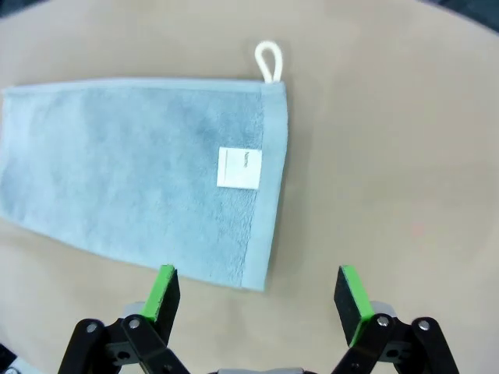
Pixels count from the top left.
With col = 1 - int(2 * x / width), which index would the light blue towel near (110, 160) get, column 0 or column 1?
a) column 0
b) column 1
b
Which of the white name tag near (239, 165) or the white loop tag near (266, 44) leaves more empty space between itself and the top of the image?
a) the white name tag
b) the white loop tag
a
